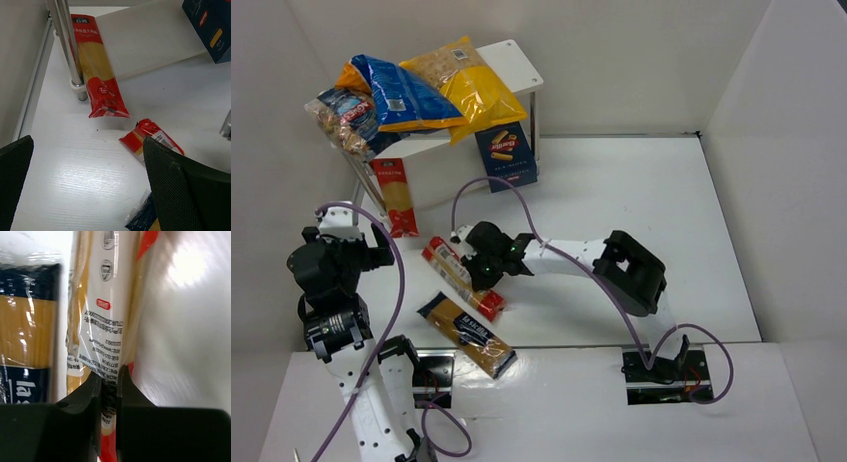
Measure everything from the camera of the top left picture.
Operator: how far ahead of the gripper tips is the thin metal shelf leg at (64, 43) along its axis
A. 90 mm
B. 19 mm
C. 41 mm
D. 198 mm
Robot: D. 198 mm
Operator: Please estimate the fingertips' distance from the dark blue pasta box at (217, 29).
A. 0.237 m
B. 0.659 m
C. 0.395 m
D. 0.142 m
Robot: C. 0.395 m
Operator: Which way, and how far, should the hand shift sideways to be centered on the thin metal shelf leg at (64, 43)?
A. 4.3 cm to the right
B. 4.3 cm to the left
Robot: B. 4.3 cm to the left
